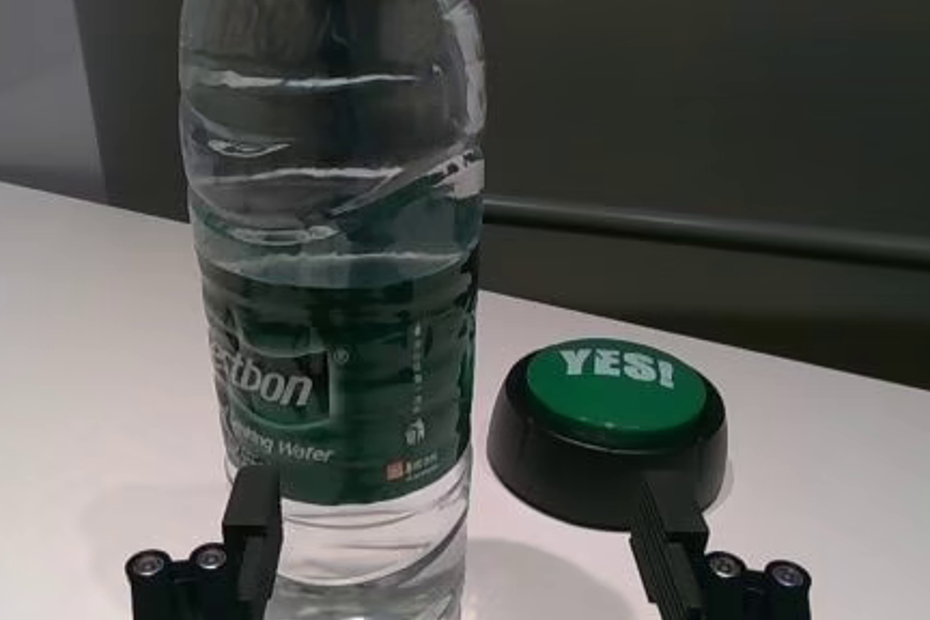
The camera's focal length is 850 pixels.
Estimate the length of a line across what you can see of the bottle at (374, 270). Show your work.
Physical size ≈ 5.7 cm
Opposite edges: (203, 270), (474, 270)
Size in the image = 474 - 203 = 271 px
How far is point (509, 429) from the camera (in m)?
0.308
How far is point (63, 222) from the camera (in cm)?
54.8
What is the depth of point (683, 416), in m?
0.291
